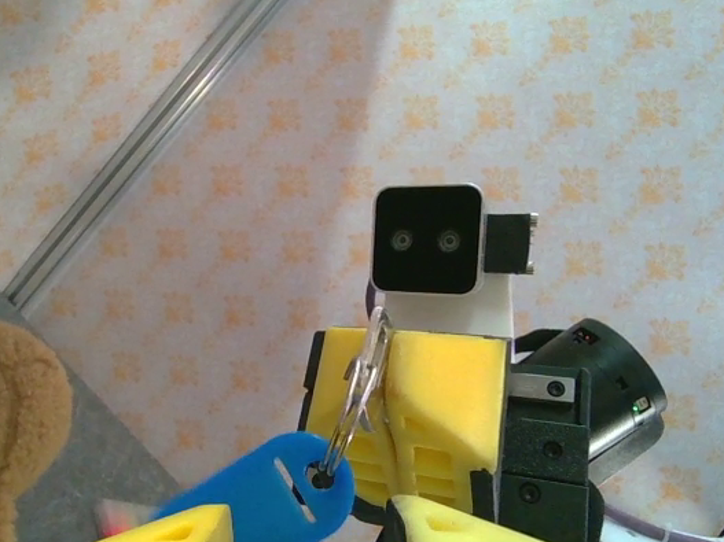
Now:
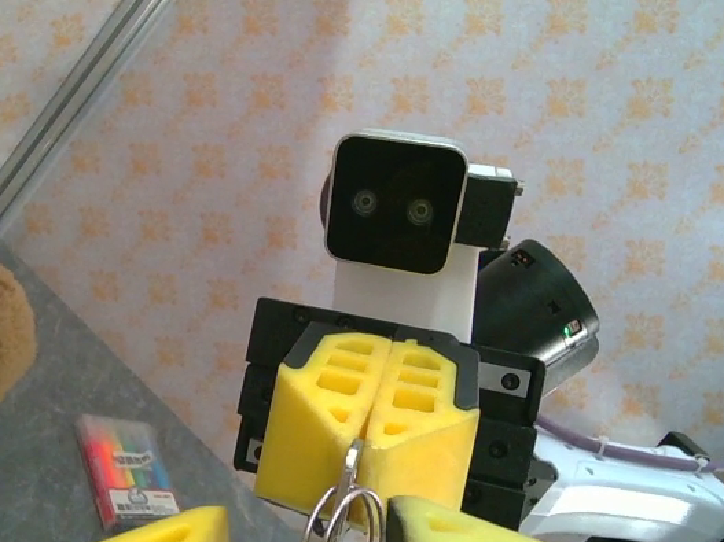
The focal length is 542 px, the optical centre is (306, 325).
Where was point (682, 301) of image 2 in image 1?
[712, 380]
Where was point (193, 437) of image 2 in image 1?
hidden
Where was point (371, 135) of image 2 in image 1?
moved
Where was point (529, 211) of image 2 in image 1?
[549, 292]
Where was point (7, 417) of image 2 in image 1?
[27, 502]
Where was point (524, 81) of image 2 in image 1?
[537, 170]
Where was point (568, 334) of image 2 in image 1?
[636, 411]
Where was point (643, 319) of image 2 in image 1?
[674, 398]
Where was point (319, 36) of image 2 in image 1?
[340, 131]
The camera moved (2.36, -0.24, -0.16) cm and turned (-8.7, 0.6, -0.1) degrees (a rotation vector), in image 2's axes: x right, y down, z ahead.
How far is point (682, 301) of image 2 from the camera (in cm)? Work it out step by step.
Match in image 1: (712, 380)
Lens distortion: small
With the camera's turn undone = (712, 380) rotated by (8.7, -0.6, 0.1) degrees = (702, 298)
Disparity in x = 702 - 682 = 20 px
Pixels from centre = 702 - 306 = 396 px
Depth = (focal length * move right - pixels from centre * move ahead) / disparity = (542 * 2.36 - 396 * (-0.16)) / 20 = (1279.12 - (-63.36)) / 20 = 1342.48 / 20 = 67.1 cm
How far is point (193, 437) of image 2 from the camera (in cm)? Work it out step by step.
Match in image 1: hidden, so can't triangulate
Depth by eye ≈ 76.0 cm
